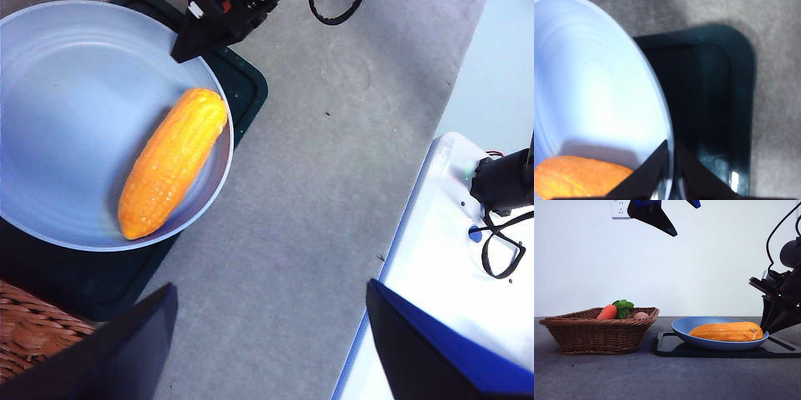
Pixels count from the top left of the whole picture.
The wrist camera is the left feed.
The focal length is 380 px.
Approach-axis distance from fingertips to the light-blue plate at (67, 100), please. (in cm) approx. 22.1 cm
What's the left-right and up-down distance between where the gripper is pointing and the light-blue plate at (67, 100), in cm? left 17.2 cm and up 3.8 cm
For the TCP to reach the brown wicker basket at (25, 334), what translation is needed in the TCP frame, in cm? left 16.0 cm, down 9.5 cm and forward 9.3 cm
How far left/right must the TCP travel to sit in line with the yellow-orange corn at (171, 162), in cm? left 8.0 cm
